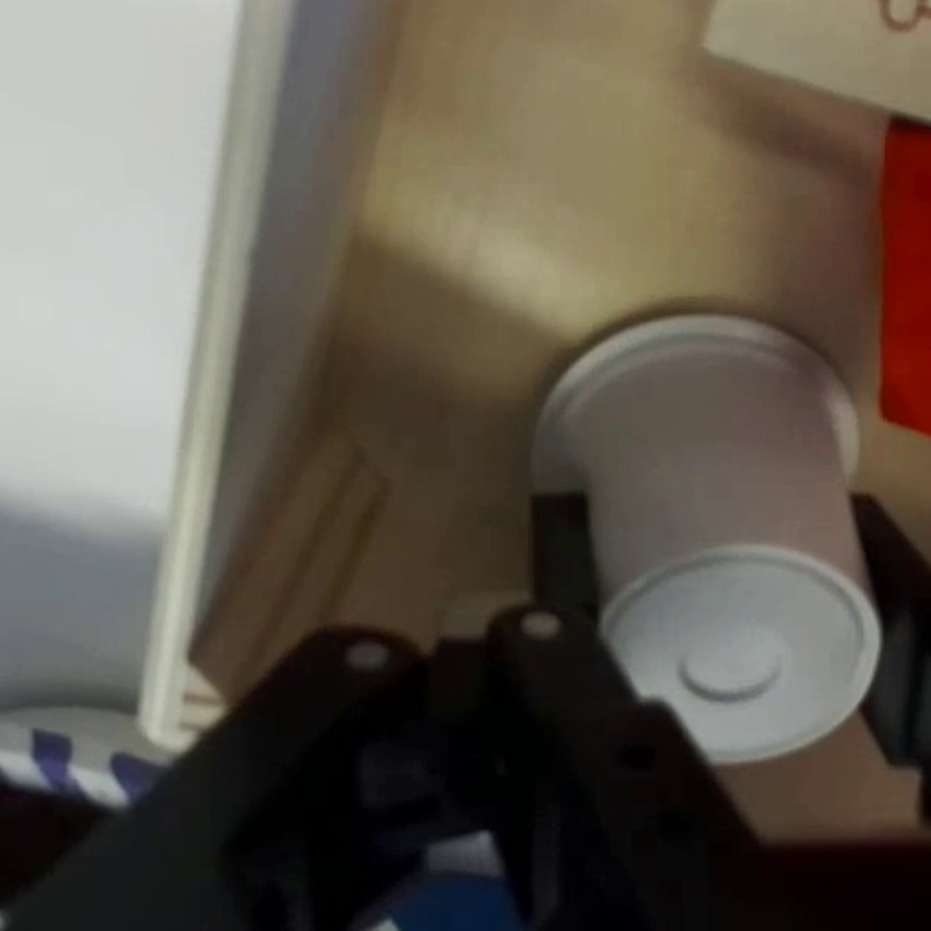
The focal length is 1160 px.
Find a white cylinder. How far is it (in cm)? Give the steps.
Location: (701, 425)
Endpoints: (639, 325), (824, 731)
Size in the image = sqrt((824 - 639)**2 + (731 - 325)**2) = 446 px
Actual size ~ 6.4 cm
Distance = focal length * actual size / size in the image = 1160 * 6.4 / 446 = 16.6 cm
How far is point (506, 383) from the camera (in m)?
0.188
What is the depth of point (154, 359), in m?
0.198
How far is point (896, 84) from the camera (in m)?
0.128
